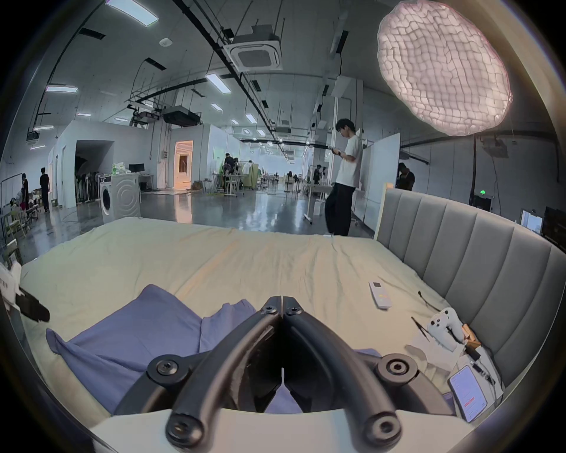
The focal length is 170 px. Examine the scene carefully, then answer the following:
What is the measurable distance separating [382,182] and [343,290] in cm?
280.2

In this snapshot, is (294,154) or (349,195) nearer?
(349,195)

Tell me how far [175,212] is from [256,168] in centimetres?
417.0

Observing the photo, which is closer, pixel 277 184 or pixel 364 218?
pixel 364 218

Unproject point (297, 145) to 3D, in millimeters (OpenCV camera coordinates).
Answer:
(590, -3470, 6626)

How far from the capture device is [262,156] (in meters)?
6.82

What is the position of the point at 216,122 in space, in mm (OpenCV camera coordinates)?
(-3082, -4823, 6381)

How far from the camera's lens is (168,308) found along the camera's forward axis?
33.6 cm

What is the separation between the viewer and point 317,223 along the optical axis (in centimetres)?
321.2

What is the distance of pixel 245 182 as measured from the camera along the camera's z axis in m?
6.75

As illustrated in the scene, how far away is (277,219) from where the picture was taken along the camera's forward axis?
3.31 m

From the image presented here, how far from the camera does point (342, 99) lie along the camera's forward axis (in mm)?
4746

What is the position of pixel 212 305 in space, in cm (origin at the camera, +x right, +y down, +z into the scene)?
(-18.9, 21.0, 39.2)

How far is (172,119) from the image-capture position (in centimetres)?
496.4

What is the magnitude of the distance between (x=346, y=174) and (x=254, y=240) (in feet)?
5.80

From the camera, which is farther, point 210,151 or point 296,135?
point 296,135

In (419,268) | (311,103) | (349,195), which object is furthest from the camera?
(311,103)

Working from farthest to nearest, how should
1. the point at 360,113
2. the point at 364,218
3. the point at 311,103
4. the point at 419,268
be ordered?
1. the point at 311,103
2. the point at 360,113
3. the point at 364,218
4. the point at 419,268

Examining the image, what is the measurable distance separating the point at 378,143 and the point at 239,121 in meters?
6.35

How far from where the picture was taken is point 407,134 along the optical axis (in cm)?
572.3

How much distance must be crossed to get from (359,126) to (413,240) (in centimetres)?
609.3

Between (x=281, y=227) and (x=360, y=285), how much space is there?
2319 millimetres

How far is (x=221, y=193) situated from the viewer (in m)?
5.67
